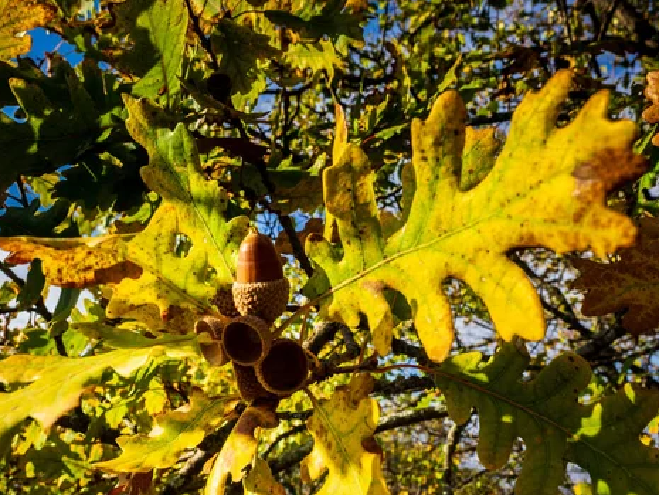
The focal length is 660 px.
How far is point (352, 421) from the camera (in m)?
0.20
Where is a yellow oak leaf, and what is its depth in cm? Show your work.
Pixel: (474, 217)
Endpoints: (309, 294), (635, 135)
Apparent size = √((635 − 309)² + (294 − 135)²) = 363 px
Actual size ≈ 9.0 cm
Distance from the camera = focal length × actual size / apparent size = 660 × 9.0 / 363 = 16.4 cm
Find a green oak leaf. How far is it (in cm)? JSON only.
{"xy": [574, 438], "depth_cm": 20.1}
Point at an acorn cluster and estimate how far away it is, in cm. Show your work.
Pixel: (254, 326)
Endpoints: (247, 236), (262, 397)
Apparent size = √((262 − 247)² + (397 − 236)²) = 162 px
Actual size ≈ 4.9 cm
Distance from the camera = focal length × actual size / apparent size = 660 × 4.9 / 162 = 20.0 cm
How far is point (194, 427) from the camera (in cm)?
21.6
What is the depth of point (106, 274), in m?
0.20
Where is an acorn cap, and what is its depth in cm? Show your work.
Pixel: (284, 368)
Endpoints: (272, 392), (294, 341)
Apparent size = √((294 − 272)² + (392 − 341)²) = 56 px
Actual size ≈ 1.7 cm
Distance from the camera = focal length × actual size / apparent size = 660 × 1.7 / 56 = 20.0 cm
